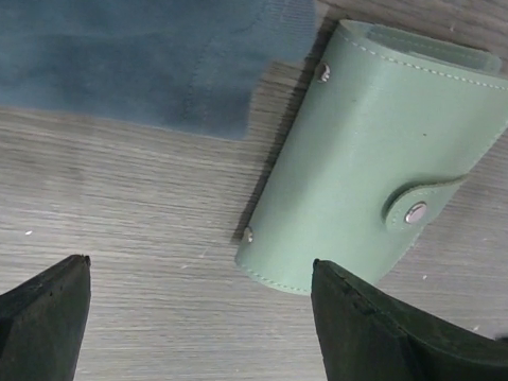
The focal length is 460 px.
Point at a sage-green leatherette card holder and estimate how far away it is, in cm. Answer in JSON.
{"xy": [410, 105], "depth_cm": 14.5}
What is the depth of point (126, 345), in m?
0.236
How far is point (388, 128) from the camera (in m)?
0.149
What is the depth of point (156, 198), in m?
0.178
